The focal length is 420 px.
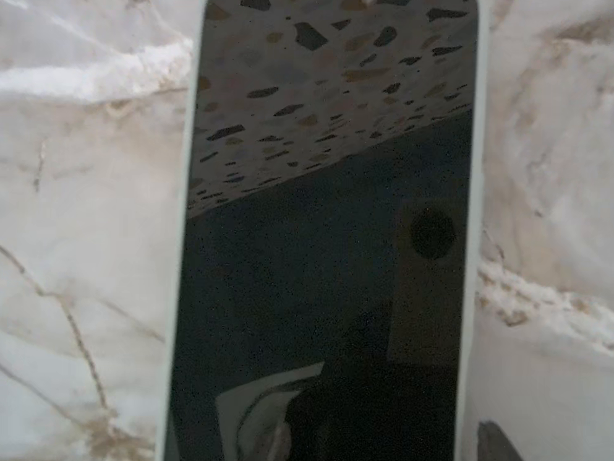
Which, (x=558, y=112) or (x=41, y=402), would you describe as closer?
(x=558, y=112)

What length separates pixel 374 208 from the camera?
9.8 centimetres

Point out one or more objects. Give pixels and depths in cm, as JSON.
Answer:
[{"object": "phone", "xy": [332, 163], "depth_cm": 10.2}]

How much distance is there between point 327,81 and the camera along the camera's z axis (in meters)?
0.102

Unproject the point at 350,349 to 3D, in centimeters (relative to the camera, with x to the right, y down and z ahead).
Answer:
(1.1, 2.6, 9.9)

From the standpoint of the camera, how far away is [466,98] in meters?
0.091

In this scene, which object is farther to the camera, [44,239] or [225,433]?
[44,239]

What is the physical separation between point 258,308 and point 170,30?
8.0 cm

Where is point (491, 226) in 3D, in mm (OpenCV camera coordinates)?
(47, -1, 99)

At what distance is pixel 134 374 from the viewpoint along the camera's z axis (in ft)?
0.415

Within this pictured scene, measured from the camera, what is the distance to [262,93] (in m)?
0.107

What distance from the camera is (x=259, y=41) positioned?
108 millimetres

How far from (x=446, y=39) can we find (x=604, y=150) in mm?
47

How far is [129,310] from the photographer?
12.8 centimetres

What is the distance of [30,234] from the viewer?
0.452ft

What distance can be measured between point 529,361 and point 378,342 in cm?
3.8

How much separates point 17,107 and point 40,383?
0.076m
